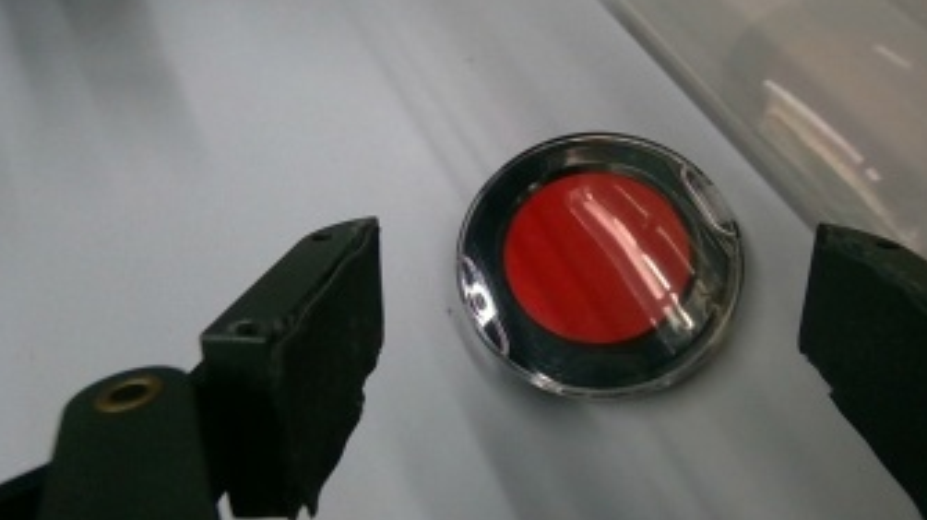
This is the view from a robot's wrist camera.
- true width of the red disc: 4.0 cm
